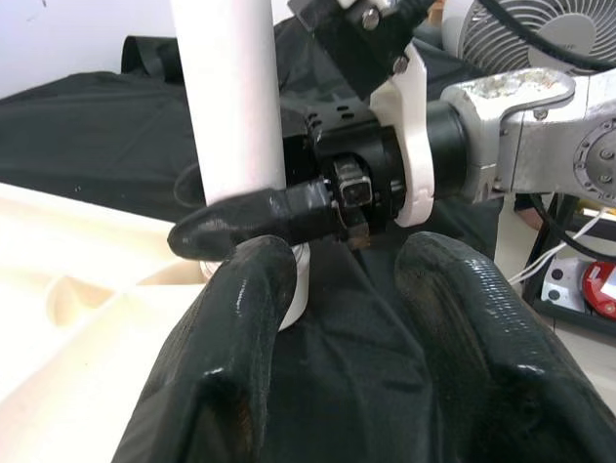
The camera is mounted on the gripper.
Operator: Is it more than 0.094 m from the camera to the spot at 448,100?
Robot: Yes
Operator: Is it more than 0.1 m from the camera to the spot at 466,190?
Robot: Yes
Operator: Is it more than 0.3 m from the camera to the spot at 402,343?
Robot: No
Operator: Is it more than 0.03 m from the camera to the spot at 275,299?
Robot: Yes
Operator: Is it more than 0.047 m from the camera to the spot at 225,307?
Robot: Yes
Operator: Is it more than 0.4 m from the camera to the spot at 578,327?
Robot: Yes
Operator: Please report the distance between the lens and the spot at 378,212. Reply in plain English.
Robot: Maybe 0.162 m.
